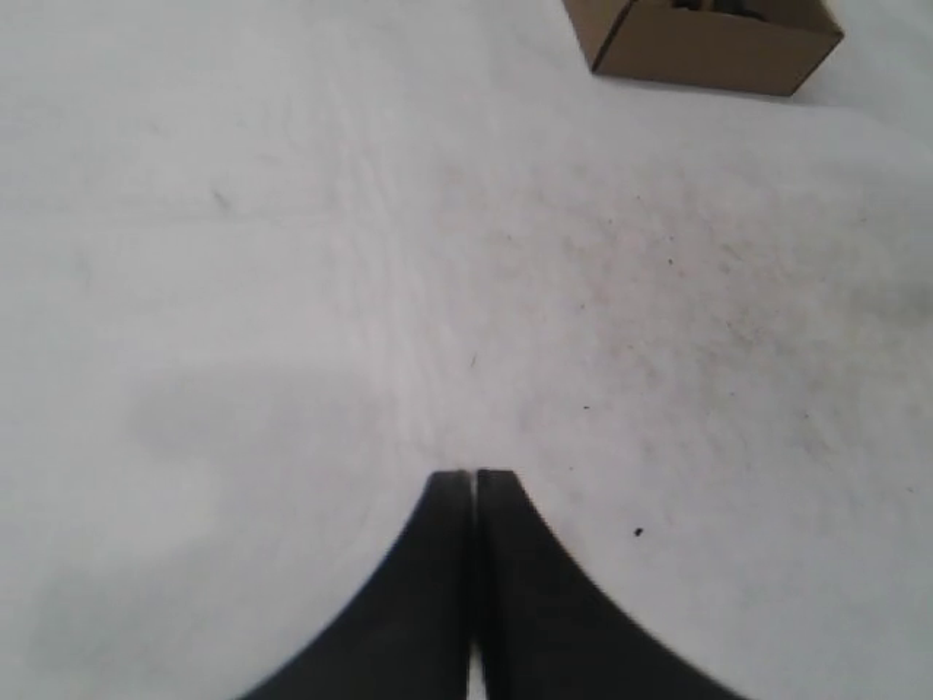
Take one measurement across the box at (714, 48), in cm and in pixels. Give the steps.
Real size ~ 15.8 cm
Opposite edges: (580, 48), (834, 48)
Size in pixels = 834 - 580 = 254 px
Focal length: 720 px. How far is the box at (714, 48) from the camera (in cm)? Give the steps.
Depth = focal length * real size / size in pixels = 720 * 15.8 / 254 = 44.8 cm
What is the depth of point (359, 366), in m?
0.279
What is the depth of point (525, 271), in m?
0.331
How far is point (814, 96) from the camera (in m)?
0.500
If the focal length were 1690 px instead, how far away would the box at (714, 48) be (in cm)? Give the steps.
Depth = focal length * real size / size in pixels = 1690 * 15.8 / 254 = 105.1 cm
